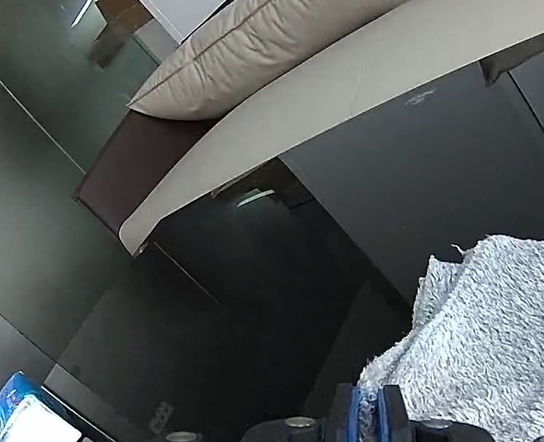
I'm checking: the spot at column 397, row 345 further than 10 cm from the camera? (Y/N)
Y
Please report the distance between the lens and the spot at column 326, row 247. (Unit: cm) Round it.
41 cm
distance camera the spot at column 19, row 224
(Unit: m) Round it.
2.90 m
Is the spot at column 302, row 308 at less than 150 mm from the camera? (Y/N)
N
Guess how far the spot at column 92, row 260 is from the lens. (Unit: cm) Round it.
311 cm
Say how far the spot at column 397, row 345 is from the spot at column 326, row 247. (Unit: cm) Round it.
17 cm
